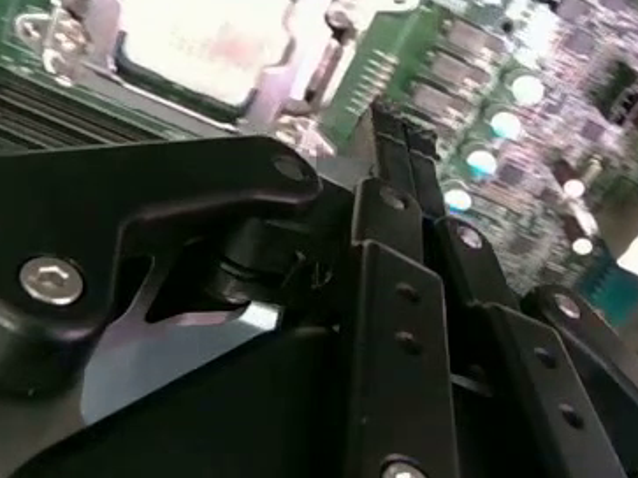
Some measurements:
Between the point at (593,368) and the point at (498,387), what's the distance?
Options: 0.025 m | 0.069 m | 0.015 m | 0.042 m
0.025 m

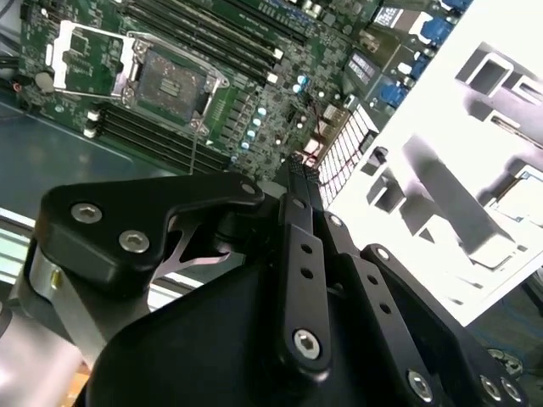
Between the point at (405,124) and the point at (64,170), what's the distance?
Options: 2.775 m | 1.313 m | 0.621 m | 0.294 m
0.294 m

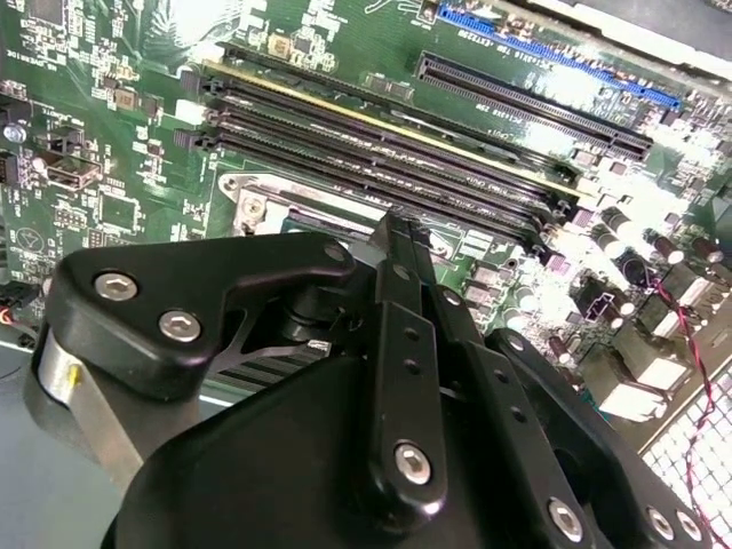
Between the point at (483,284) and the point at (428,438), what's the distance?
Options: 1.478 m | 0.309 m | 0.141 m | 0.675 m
0.141 m

